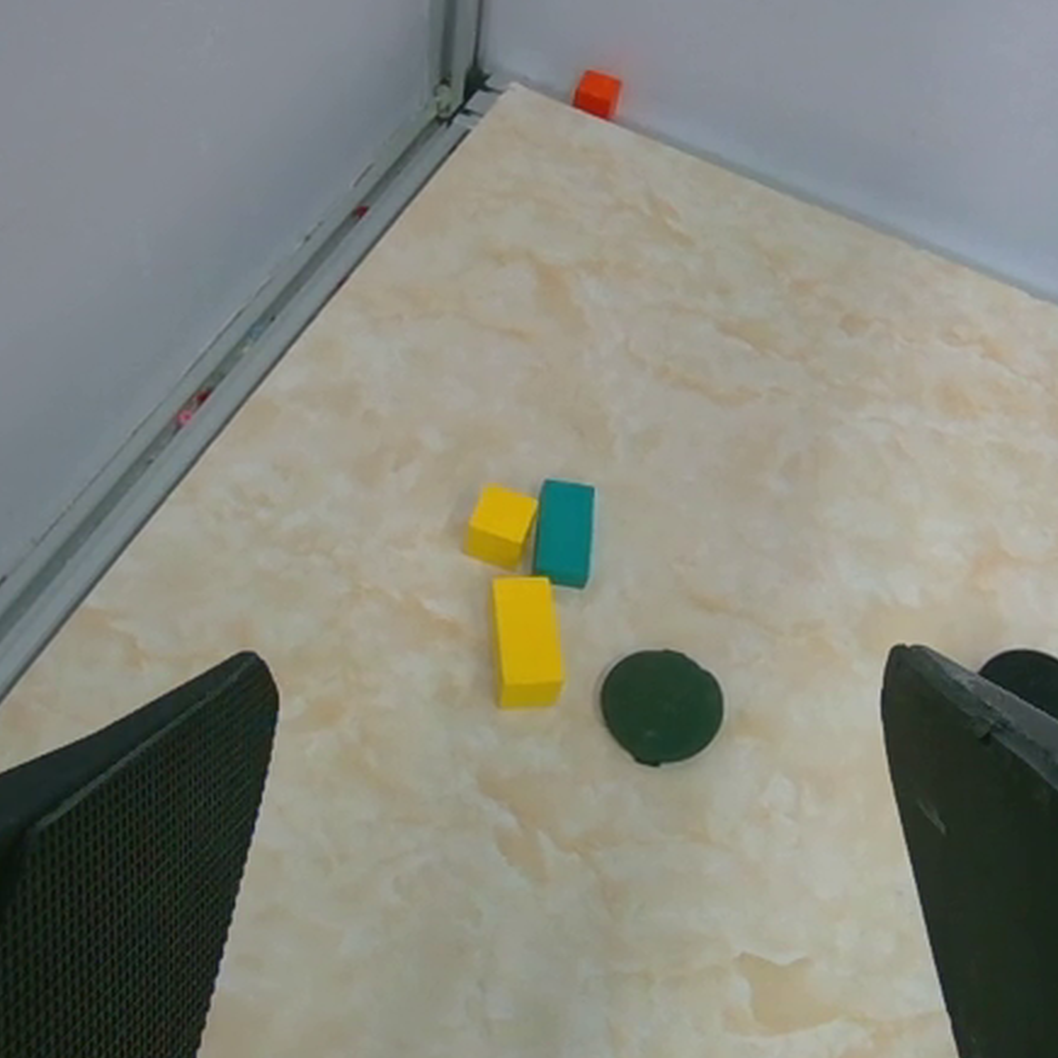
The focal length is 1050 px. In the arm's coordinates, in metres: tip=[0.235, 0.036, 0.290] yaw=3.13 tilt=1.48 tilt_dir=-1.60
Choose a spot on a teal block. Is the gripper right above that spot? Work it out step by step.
Teal block: pixel (564, 537)
Going straight down, the gripper lands at: (444, 1027)
Gap right in the picture ~ 0.039 m
Gap up in the picture ~ 0.204 m
Picture right, in the arm's axes = (cos(yaw), sin(yaw)) = (cos(3.13), sin(3.13)) = (-1.000, 0.012)
Picture up, in the arm's axes = (-sin(yaw), cos(yaw)) = (-0.012, -1.000)
Move = gap right * picture right + gap up * picture up = 0.039 * (-1.000, 0.012) + 0.204 * (-0.012, -1.000) = (-0.041, -0.204) m
New position = tip + move = (0.235, 0.036) + (-0.041, -0.204) = (0.194, -0.168) m
Distance to move = sqrt((-0.041)**2 + (-0.204)**2) = 0.208 m
Lined up (within 0.02 m)? 0.208 >= 0.02, so no
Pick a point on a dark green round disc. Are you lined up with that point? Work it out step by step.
Dark green round disc: pixel (663, 700)
Going straight down, the gripper lands at: (444, 1027)
Gap right in the picture ~ 0.083 m
Gap up in the picture ~ 0.130 m
Picture right, in the arm's axes = (cos(yaw), sin(yaw)) = (cos(3.13), sin(3.13)) = (-1.000, 0.012)
Picture up, in the arm's axes = (-sin(yaw), cos(yaw)) = (-0.012, -1.000)
Move = gap right * picture right + gap up * picture up = 0.083 * (-1.000, 0.012) + 0.130 * (-0.012, -1.000) = (-0.085, -0.129) m
New position = tip + move = (0.235, 0.036) + (-0.085, -0.129) = (0.150, -0.093) m
Distance to move = sqrt((-0.085)**2 + (-0.129)**2) = 0.154 m
Lined up (within 0.02 m)? 0.154 >= 0.02, so no
